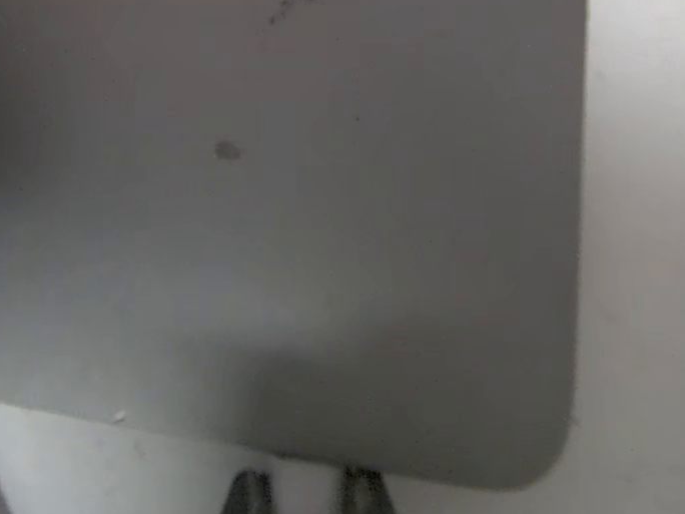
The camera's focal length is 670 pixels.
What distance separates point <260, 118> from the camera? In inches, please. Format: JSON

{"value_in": 3.8}

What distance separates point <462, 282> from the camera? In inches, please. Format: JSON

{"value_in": 3.7}

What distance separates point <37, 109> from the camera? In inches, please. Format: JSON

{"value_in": 3.8}

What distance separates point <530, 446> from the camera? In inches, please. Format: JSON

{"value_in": 3.7}

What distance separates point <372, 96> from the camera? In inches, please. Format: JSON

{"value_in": 3.8}

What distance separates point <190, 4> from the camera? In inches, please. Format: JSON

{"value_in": 3.8}

